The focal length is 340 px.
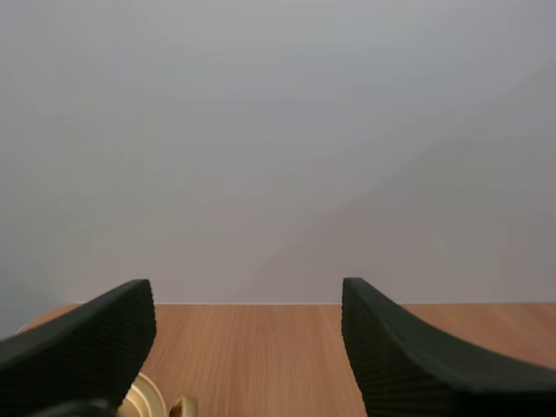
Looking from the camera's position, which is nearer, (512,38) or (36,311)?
(512,38)

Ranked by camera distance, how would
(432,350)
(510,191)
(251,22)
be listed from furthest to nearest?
(510,191) → (251,22) → (432,350)

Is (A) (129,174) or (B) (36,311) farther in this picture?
(B) (36,311)

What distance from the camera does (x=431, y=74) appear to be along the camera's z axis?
436mm

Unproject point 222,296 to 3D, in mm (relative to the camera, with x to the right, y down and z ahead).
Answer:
(-95, 138, 524)

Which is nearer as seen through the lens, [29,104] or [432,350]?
[432,350]

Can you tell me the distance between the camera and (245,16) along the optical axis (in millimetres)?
412

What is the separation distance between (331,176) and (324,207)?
0.148 feet

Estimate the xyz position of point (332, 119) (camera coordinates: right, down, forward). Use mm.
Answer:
(64, -117, 447)

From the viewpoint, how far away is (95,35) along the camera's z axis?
40.9 cm

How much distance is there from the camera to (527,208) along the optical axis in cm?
49.2

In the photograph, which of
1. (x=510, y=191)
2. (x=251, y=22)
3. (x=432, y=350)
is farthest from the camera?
(x=510, y=191)

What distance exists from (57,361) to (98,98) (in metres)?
0.441

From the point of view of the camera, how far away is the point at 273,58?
42.4cm

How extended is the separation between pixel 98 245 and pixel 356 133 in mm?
405

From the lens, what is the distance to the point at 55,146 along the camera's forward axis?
448mm

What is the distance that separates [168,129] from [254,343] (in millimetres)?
301

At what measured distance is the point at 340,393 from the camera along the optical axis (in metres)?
0.357

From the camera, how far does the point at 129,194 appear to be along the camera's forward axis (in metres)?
0.472

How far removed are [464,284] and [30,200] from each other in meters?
0.655

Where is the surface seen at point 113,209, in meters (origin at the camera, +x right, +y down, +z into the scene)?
(-0.243, 0.003, 0.478)

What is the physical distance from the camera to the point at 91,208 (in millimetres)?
477

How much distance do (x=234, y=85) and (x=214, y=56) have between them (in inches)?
1.67
